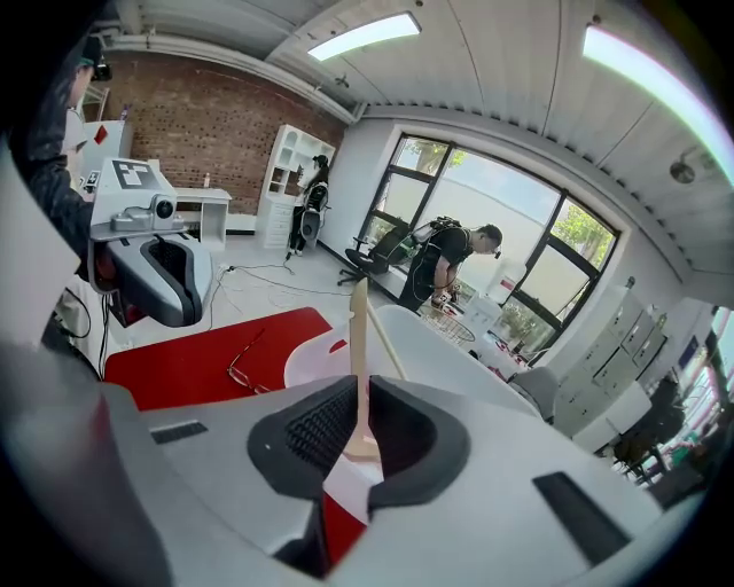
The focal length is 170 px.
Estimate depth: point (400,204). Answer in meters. About 2.96 m from the camera.
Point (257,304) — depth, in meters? 1.62 m, roughly.
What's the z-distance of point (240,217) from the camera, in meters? 2.60 m, roughly.
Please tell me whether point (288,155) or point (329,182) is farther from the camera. The more distant is point (329,182).
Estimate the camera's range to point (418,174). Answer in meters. I'd estimate 2.61 m.
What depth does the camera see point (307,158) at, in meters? Somewhere near 2.63 m.
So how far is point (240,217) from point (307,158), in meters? Roughly 1.62 m in a straight line.
